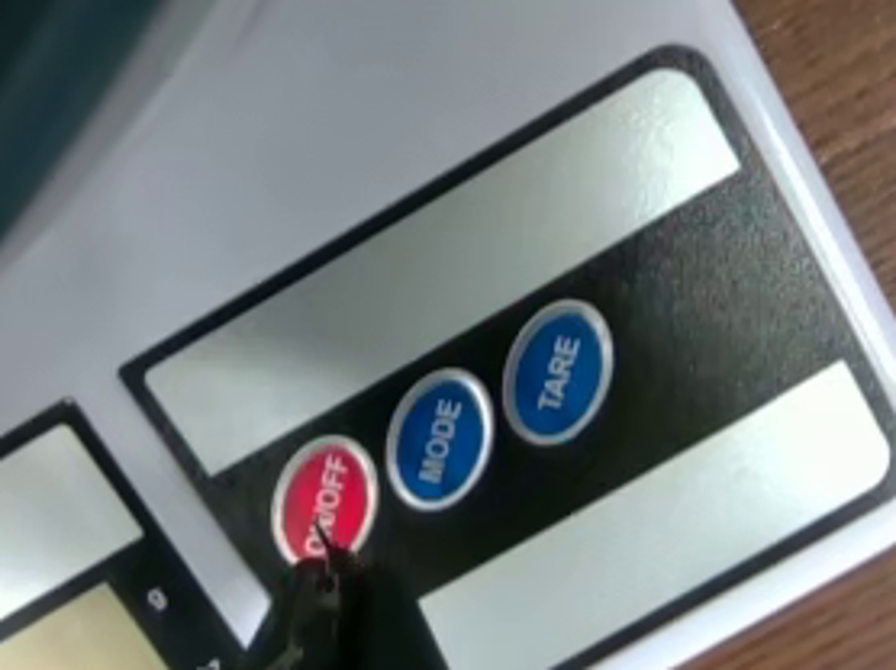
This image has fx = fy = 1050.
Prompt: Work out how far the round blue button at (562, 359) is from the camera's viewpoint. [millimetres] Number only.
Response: 111

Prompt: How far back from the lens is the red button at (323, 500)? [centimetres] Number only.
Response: 11.4

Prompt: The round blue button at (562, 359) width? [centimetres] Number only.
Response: 1.1

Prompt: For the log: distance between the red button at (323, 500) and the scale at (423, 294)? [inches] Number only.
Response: 1.0

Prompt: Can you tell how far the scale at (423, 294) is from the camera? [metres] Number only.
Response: 0.110

